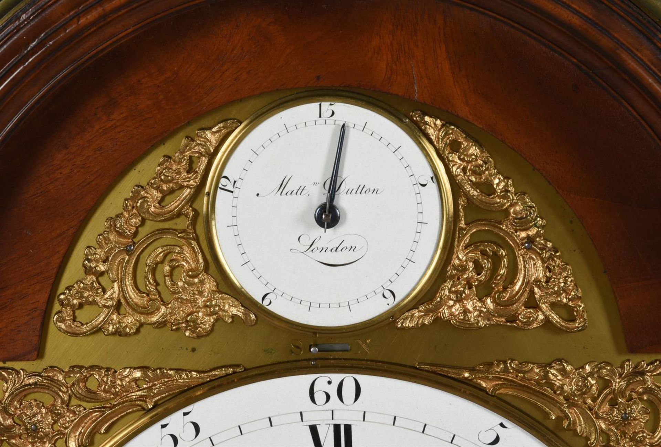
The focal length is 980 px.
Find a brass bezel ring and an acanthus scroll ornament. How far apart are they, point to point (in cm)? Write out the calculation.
Brass bezel ring: pixel (370, 106), depth: about 41.3 cm
Acanthus scroll ornament: pixel (494, 255), depth: about 41.6 cm
Offset across the image: about 8.1 cm
Depth offset = 41.6 - 41.3 = 0.3 cm
Total distance = sqrt(offset across the image^2 + depth offset^2) = sqrt(8.1^2 + 0.3^2) = 8.1 cm
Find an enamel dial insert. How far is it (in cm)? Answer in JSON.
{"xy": [361, 207], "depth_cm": 41.3}
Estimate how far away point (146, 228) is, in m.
0.417
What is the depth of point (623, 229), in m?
0.411
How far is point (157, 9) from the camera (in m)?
0.392
